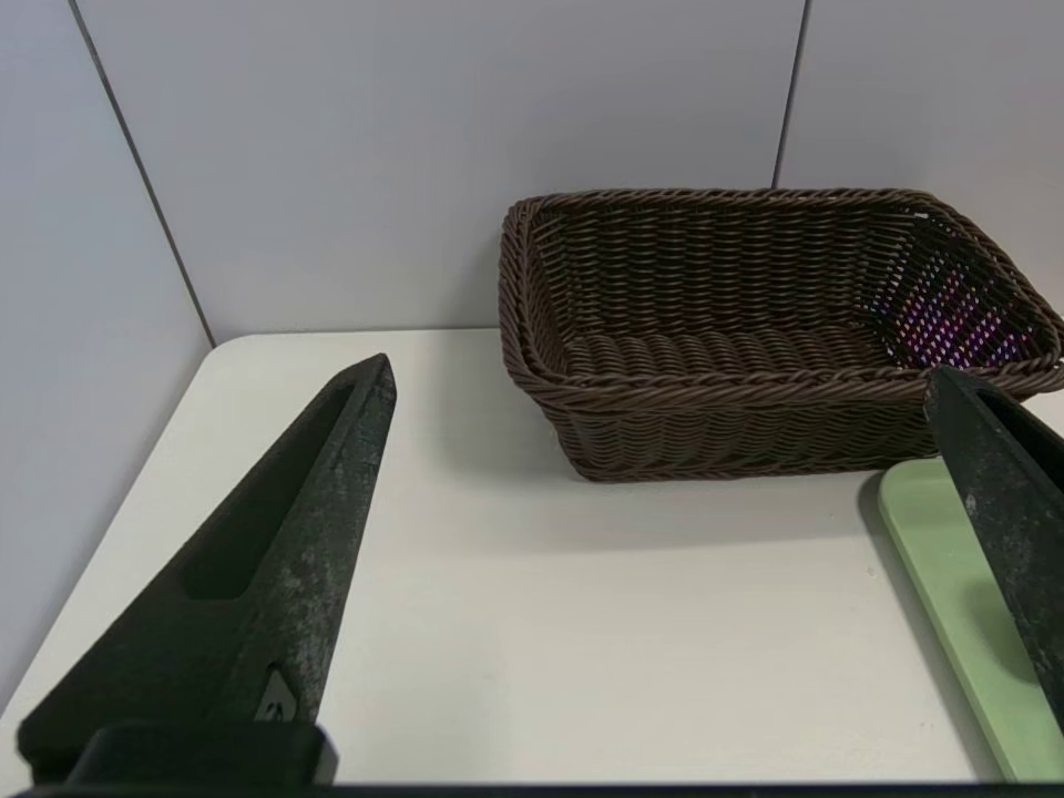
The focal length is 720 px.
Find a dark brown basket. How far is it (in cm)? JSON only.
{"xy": [733, 323], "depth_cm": 51.9}
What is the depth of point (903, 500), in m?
0.41
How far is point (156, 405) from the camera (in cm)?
45.1
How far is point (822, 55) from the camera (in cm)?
42.5
